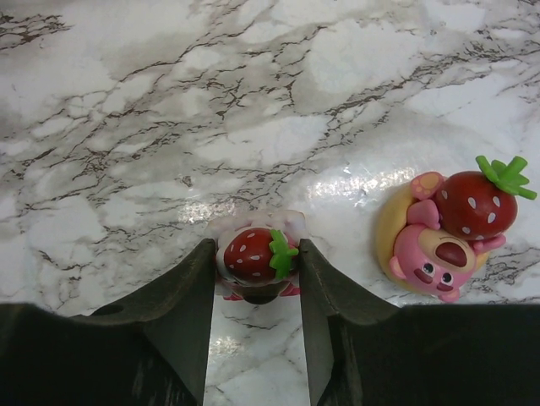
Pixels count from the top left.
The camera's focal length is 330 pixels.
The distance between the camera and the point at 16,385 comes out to 3.0 centimeters.
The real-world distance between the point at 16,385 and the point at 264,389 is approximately 17.2 centimeters.
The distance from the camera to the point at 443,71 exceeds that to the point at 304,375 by 12.6 centimeters.
